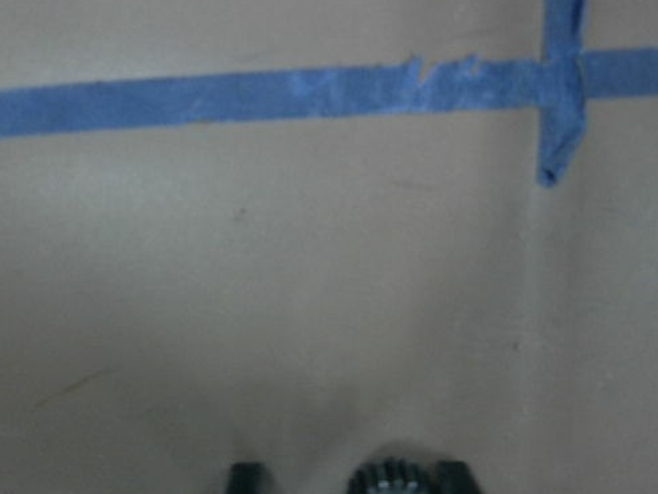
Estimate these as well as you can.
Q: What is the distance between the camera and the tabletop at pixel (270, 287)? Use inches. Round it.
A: Approximately 5 in
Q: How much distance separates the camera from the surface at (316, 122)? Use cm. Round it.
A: Approximately 13 cm
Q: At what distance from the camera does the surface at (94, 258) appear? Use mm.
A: Approximately 136 mm
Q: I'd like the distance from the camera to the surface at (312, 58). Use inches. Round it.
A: Approximately 5 in
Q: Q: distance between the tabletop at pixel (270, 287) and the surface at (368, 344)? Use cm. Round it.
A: Approximately 3 cm
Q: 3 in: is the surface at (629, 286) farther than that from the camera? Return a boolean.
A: True
